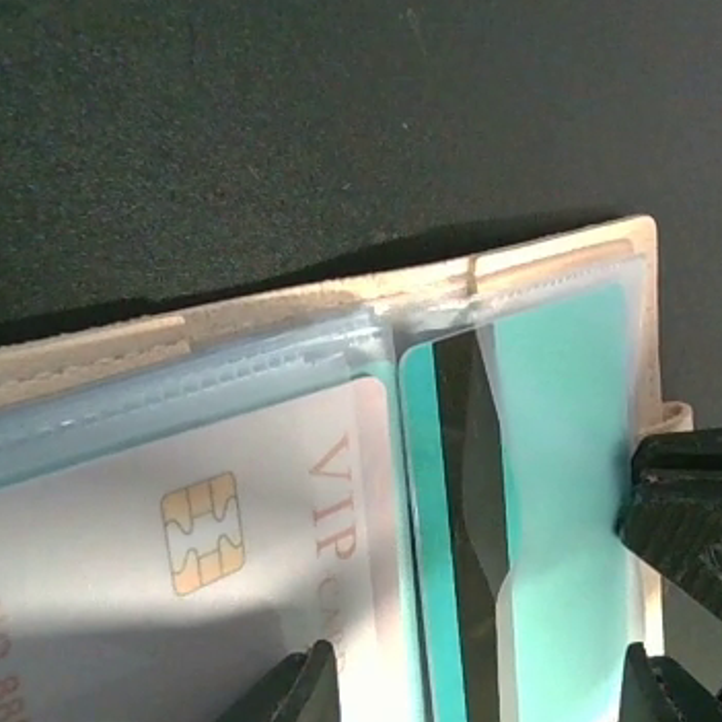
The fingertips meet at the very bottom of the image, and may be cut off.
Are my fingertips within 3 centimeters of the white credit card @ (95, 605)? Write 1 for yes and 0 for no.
0

